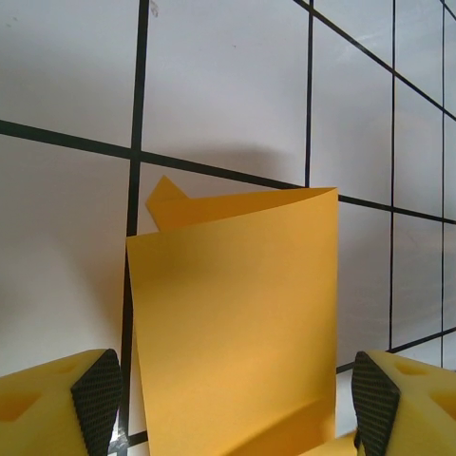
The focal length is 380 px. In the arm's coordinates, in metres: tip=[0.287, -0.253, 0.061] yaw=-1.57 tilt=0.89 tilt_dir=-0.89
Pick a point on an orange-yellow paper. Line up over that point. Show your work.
Orange-yellow paper: pixel (234, 284)
Spot straight below the gripper: (161, 342)
Gap right in the image ≈ 0.025 m
Gap up in the image ≈ 0.017 m
Image right, in the arm's axes = (cos(yaw), sin(yaw)) = (cos(-1.57), sin(-1.57)) = (0.001, -1.000)
Image up, in the arm's axes = (-sin(yaw), cos(yaw)) = (1.000, 0.001)
Move = gap right * image right + gap up * image up = 0.025 * (0.001, -1.000) + 0.017 * (1.000, 0.001) = (0.017, -0.025) m
Target = tip + move = (0.287, -0.253) + (0.017, -0.025) = (0.304, -0.278) m
Distance to move = sqrt(0.017^2 + (-0.025)^2) = 0.030 m
Lined up before moving (within 0.02 m)? 0.030 >= 0.02, so no
